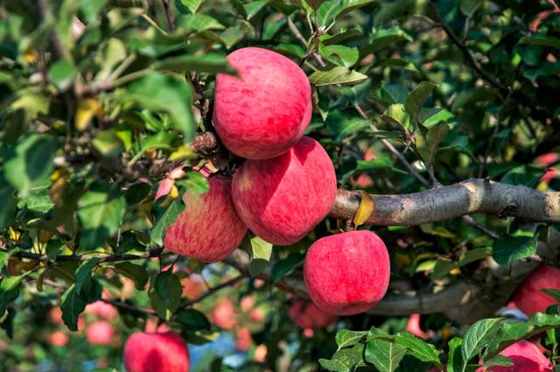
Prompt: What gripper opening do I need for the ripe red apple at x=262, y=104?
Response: My estimate is 7.9 centimetres.

